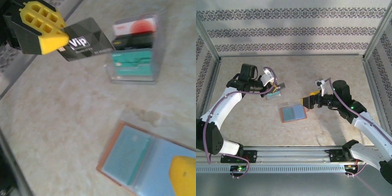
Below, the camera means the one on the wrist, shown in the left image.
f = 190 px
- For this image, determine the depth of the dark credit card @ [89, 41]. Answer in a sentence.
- The dark credit card @ [89, 41] sits 22.5 cm from the camera.
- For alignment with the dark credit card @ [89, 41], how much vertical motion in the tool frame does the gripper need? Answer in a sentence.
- On the wrist cam picture, the dark credit card @ [89, 41] is away from where the fingers aim, vertically, by 3.3 cm up.
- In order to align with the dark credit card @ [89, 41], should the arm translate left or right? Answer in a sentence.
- The lateral correction needed for the dark credit card @ [89, 41] is to the right.
